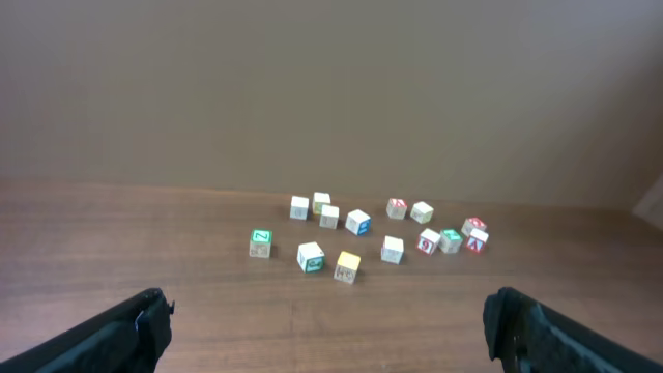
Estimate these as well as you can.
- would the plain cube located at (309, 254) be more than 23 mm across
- yes
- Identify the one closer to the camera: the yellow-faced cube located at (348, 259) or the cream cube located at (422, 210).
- the yellow-faced cube
